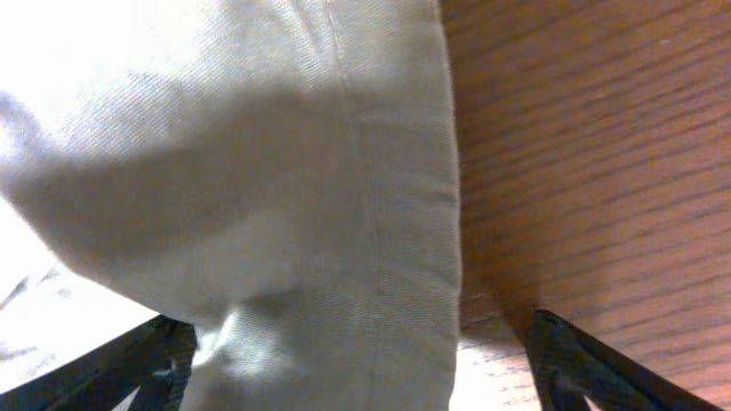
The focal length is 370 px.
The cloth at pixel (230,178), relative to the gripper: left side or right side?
Left

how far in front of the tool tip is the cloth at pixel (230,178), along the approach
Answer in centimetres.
1.3 cm

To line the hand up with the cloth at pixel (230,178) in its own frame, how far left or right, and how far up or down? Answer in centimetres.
3.2 cm to the left, then 3.9 cm up

